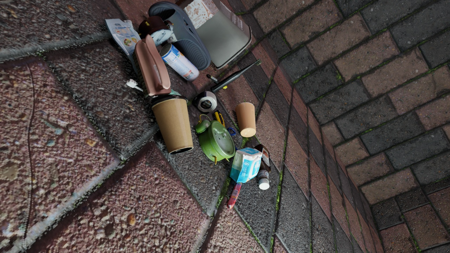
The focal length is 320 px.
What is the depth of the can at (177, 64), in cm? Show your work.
Edges: (162, 47), (195, 79)
True span parallel to the image plane ≈ 14.4 cm
Apparent span = √((195 − 162)² + (79 − 47)²) = 46 px
Distance from the camera = focal length × true span ÷ apparent span = 320 × 14.4 ÷ 46 = 100.2 cm
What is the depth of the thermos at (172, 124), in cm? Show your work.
Edges: (168, 94), (176, 153)
True span parallel to the image plane ≈ 14.4 cm
Apparent span = √((176 − 168)² + (153 − 94)²) = 60 px
Distance from the camera = focal length × true span ÷ apparent span = 320 × 14.4 ÷ 60 = 76.8 cm
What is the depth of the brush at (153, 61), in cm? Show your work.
Edges: (146, 35), (167, 94)
True span parallel to the image plane ≈ 15.1 cm
Apparent span = √((167 − 146)² + (94 − 35)²) = 63 px
Distance from the camera = focal length × true span ÷ apparent span = 320 × 15.1 ÷ 63 = 76.7 cm
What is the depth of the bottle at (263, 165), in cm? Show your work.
Edges: (260, 144), (265, 190)
True span parallel to the image plane ≈ 17.1 cm
Apparent span = √((265 − 260)² + (190 − 144)²) = 46 px
Distance from the camera = focal length × true span ÷ apparent span = 320 × 17.1 ÷ 46 = 119.0 cm
